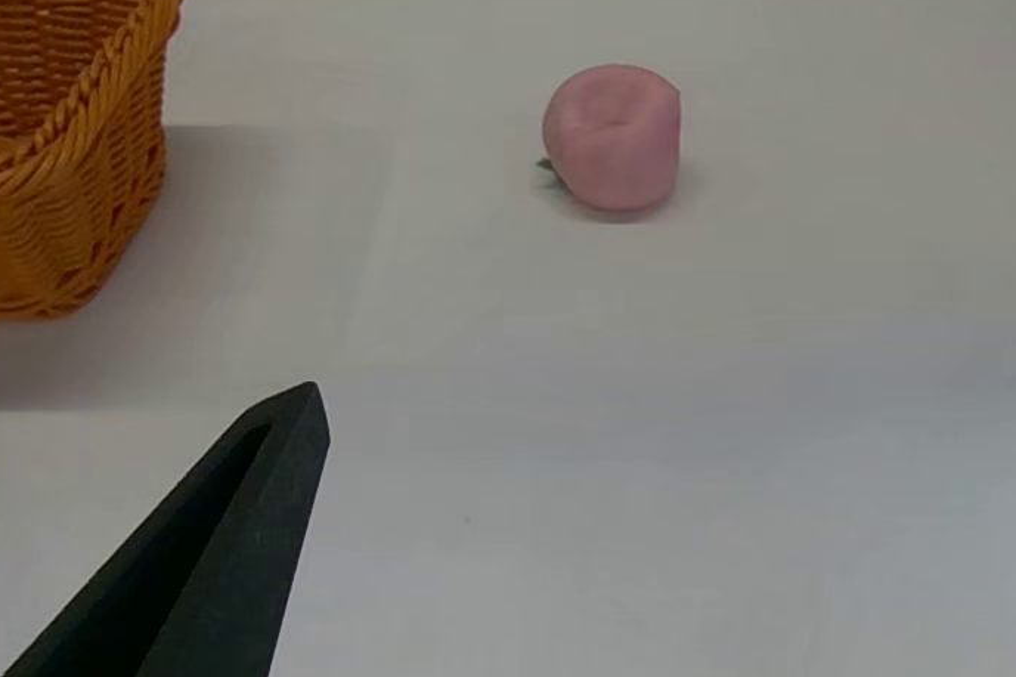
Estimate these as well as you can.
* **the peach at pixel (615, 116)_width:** 59 mm
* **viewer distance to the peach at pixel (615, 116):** 415 mm
